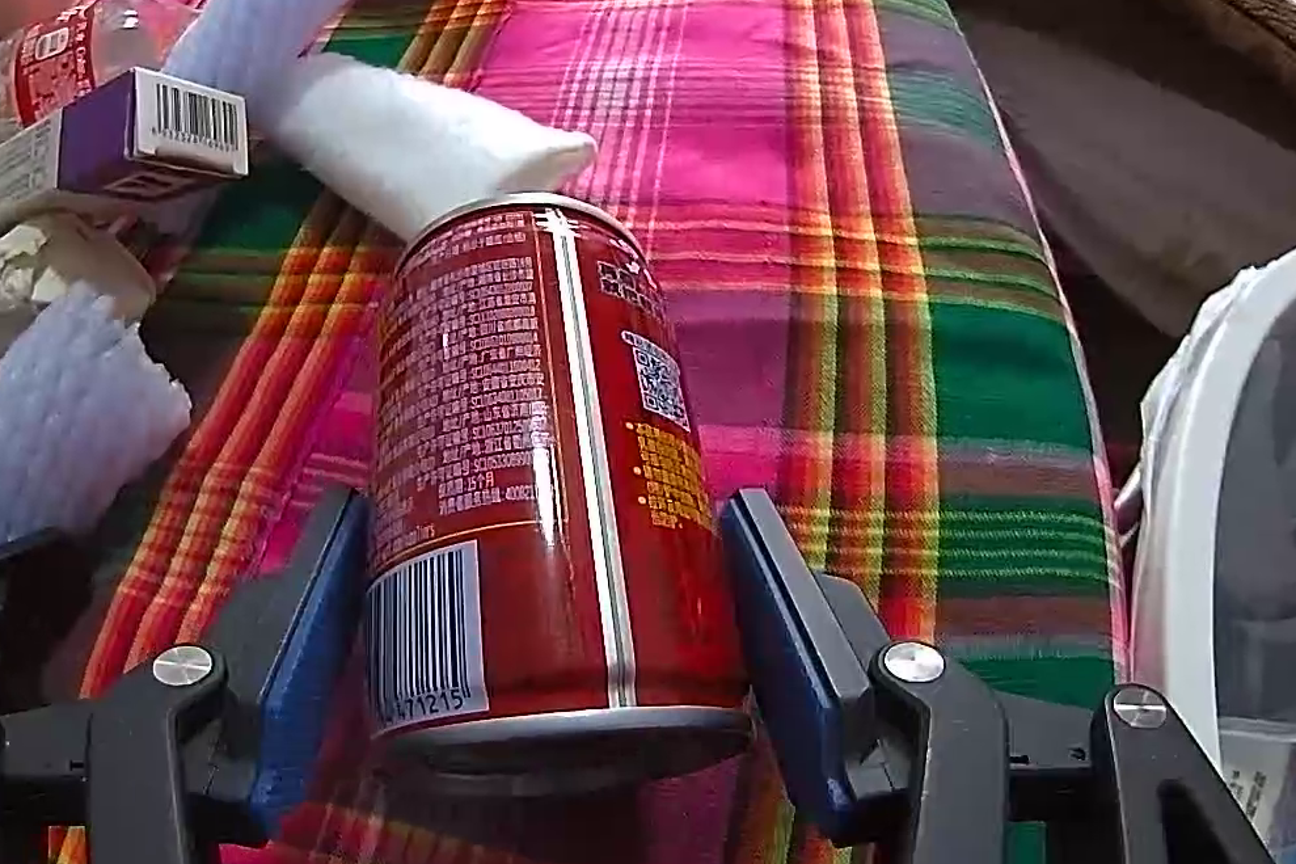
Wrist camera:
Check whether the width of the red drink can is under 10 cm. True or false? true
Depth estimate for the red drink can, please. 10.0 cm
